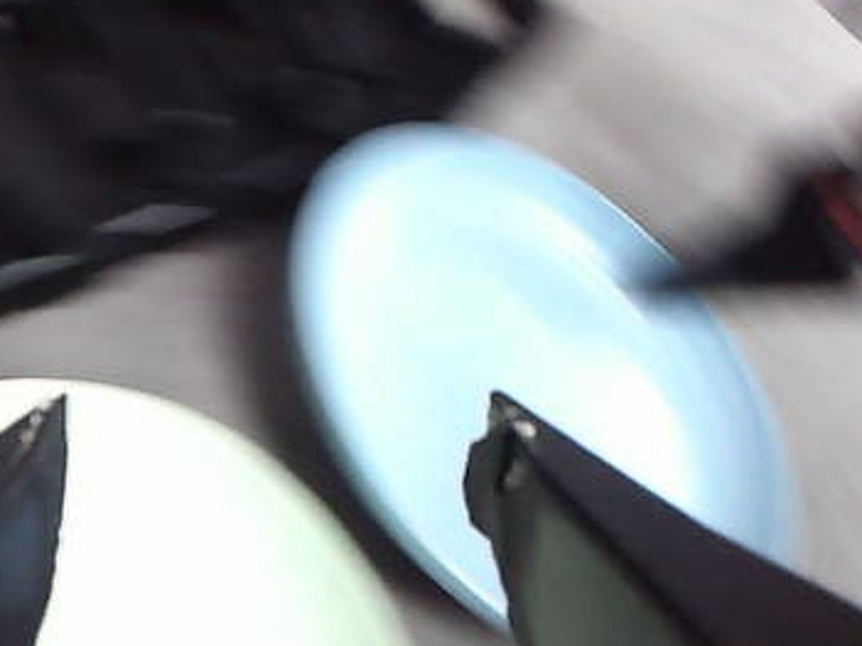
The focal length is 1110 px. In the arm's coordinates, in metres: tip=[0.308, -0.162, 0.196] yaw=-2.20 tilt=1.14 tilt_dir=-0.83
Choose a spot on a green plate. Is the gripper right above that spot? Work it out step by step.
Green plate: at (212, 603)
Where the gripper would land: below the image
Error right in the image ≈ 0.060 m
Error up in the image ≈ 0.061 m
Image right, in the arm's axes = (cos(yaw), sin(yaw)) = (cos(-2.20), sin(-2.20)) = (-0.589, -0.808)
Image up, in the arm's axes = (-sin(yaw), cos(yaw)) = (0.808, -0.589)
Move = error right · image right + error up · image up = 0.060 · (-0.589, -0.808) + 0.061 · (0.808, -0.589) = (0.014, -0.084) m
New position = tip + move = (0.308, -0.162) + (0.014, -0.084) = (0.322, -0.246) m
Distance to move = √(0.014² + (-0.084)²) = 0.085 m
Lined up (within 0.02 m)? 0.085 ≥ 0.02, so no
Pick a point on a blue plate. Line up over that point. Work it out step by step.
Blue plate: at (504, 308)
Where the gripper would land: below the image
Error right in the image ≈ 0.179 m
Error up in the image ≈ 0.199 m
Image right, in the arm's axes = (cos(yaw), sin(yaw)) = (cos(-2.20), sin(-2.20)) = (-0.589, -0.808)
Image up, in the arm's axes = (-sin(yaw), cos(yaw)) = (0.808, -0.589)
Move = error right · image right + error up · image up = 0.179 · (-0.589, -0.808) + 0.199 · (0.808, -0.589) = (0.055, -0.262) m
New position = tip + move = (0.308, -0.162) + (0.055, -0.262) = (0.363, -0.424) m
Distance to move = √(0.055² + (-0.262)²) = 0.268 m
Lined up before moving (within 0.02 m)? 0.268 ≥ 0.02, so no
